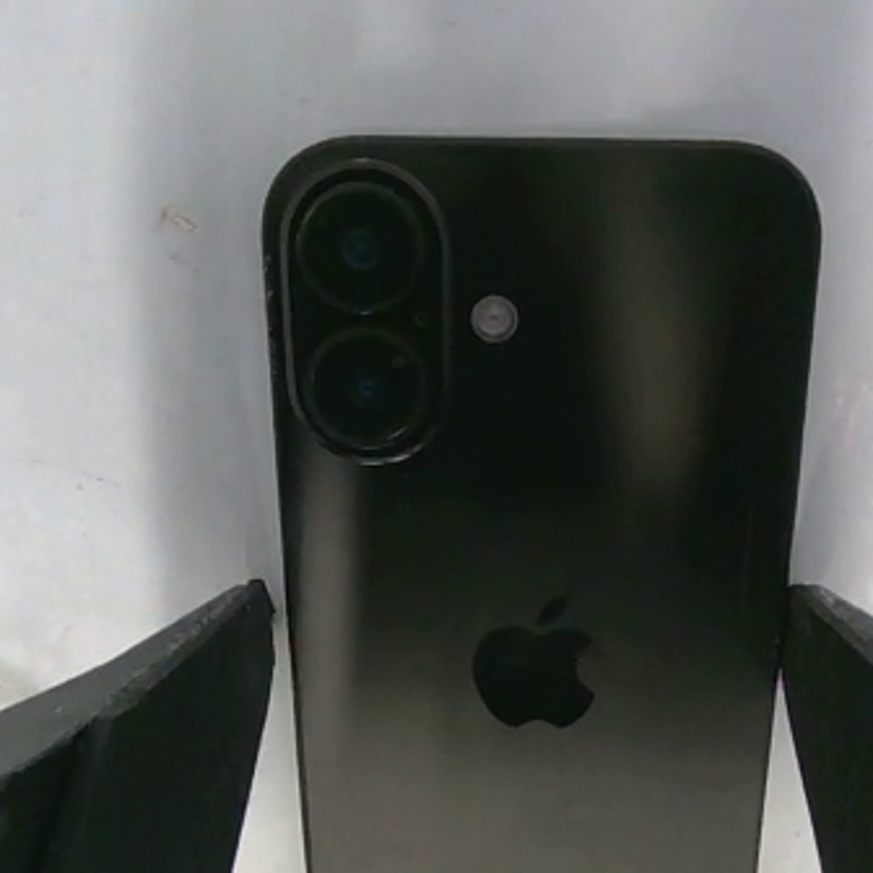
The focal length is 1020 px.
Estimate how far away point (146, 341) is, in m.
0.139
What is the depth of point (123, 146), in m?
0.131
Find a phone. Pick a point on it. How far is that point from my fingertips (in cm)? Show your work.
Where the fingertips would meet: at (525, 610), depth ~ 14.9 cm
Phone: at (541, 344), depth ~ 13.1 cm
Ahead = object depth - fingertip depth = 13.1 - 14.9 = -1.8 cm
Right of the fingertips ~ 0.2 cm
Down from the fingertips ~ -3.6 cm
Total distance = sqrt(ahead**2 + right**2 + down**2) = sqrt((-1.8)**2 + 0.2**2 + (-3.6)**2) = 4.0 cm
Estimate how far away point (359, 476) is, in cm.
13.6
